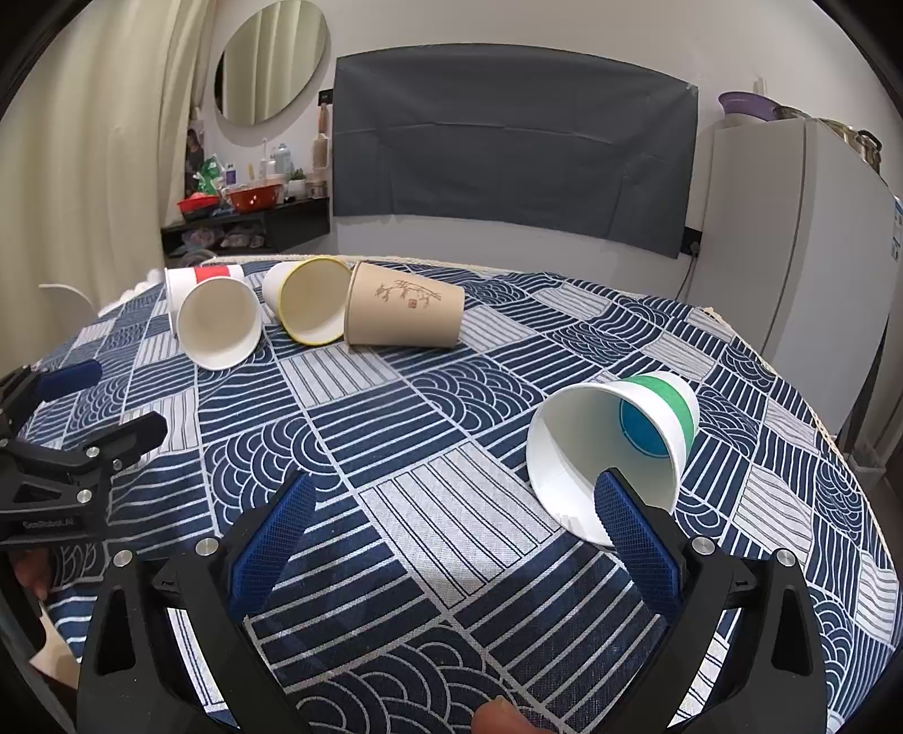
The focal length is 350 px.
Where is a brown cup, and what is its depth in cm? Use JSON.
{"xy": [393, 306], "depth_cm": 24.5}
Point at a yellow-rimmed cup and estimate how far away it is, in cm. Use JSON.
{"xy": [308, 291], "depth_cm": 26.1}
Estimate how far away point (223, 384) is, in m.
0.222
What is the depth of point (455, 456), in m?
0.186
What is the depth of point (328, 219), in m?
1.076
